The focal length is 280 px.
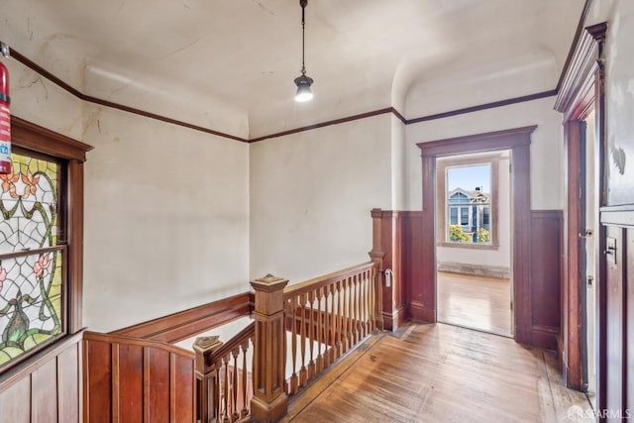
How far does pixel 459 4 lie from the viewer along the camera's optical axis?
222cm

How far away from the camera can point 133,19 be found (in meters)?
2.36

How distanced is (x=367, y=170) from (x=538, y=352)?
2.56 meters

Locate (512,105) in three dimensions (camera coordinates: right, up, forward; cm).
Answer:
(211, 114, 298)

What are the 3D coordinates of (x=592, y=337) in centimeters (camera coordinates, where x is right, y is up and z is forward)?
(206, -94, 207)

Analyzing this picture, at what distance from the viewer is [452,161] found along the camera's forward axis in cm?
636

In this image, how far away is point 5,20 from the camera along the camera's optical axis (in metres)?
1.97

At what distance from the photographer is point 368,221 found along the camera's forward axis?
345 centimetres

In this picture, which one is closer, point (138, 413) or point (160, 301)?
point (138, 413)

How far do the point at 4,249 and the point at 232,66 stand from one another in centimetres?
261

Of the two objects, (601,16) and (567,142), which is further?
(567,142)

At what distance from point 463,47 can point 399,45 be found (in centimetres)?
64

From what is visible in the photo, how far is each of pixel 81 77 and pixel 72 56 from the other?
21cm

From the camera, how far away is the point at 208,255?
4.09 m

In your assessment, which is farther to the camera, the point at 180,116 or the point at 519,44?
the point at 180,116

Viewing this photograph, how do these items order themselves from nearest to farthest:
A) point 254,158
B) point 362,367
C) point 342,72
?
point 362,367, point 342,72, point 254,158

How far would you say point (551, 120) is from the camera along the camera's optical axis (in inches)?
111

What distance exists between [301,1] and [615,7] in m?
1.88

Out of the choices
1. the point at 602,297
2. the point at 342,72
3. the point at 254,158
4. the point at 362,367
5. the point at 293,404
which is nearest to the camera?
the point at 602,297

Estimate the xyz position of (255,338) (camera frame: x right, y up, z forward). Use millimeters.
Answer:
(-435, -891, 1943)

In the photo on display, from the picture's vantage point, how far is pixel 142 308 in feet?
10.9

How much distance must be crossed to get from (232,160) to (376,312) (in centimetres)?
311

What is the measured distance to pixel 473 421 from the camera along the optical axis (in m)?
1.87
